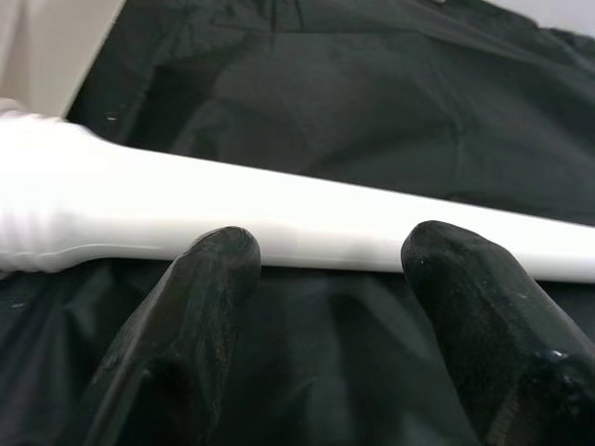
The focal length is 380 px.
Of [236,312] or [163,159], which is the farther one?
[163,159]

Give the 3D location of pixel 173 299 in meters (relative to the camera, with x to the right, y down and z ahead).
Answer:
(-0.022, 0.013, 0.064)

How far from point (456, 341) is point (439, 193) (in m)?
0.167

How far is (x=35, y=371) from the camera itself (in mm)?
112

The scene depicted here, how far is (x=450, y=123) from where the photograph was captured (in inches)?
11.32

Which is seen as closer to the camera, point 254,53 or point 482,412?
point 482,412

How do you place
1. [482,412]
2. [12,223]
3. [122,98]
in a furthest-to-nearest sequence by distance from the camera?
[122,98] > [12,223] > [482,412]

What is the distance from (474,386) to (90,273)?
0.396ft

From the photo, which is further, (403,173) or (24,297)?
(403,173)

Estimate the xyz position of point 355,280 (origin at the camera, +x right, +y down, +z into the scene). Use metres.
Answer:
(0.024, 0.025, 0.165)

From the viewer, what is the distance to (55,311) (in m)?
0.121

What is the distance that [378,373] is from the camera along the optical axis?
142 millimetres

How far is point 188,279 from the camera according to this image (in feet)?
0.226

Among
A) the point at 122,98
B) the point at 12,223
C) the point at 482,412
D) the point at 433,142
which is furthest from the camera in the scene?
the point at 433,142

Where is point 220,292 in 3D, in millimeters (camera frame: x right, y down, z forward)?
(-15, 13, 71)

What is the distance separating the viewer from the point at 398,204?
148mm

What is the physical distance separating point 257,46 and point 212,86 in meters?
0.075

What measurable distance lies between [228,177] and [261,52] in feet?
0.635

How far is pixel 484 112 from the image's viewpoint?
318 millimetres

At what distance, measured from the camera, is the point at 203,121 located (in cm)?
21.1

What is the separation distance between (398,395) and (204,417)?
9.5cm

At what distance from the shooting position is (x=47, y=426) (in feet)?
0.344

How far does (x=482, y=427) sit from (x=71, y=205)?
4.47 inches
